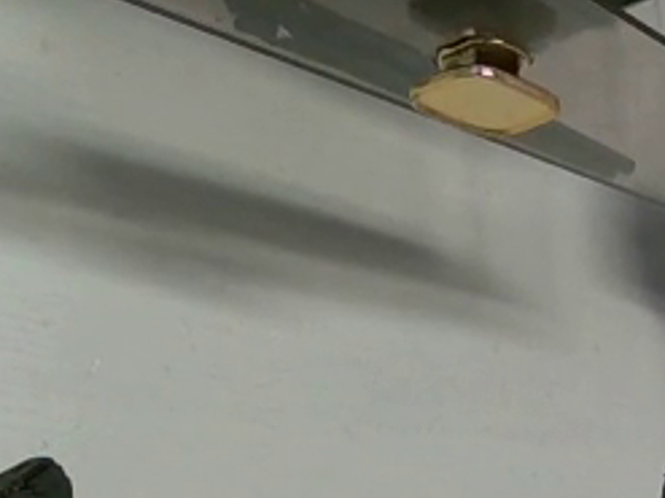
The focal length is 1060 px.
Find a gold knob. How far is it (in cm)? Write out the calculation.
Position in the image: (477, 90)
Edges: (475, 131), (505, 42)
Span in the image = √((505 - 475)² + (131 - 42)²) = 94 px
Real span ≈ 2.4 cm
Distance from the camera = focal length · real span / span in the image = 1060 · 2.4 / 94 = 27.1 cm
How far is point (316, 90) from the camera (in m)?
0.39
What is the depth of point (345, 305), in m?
0.39
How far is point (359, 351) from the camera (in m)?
0.39
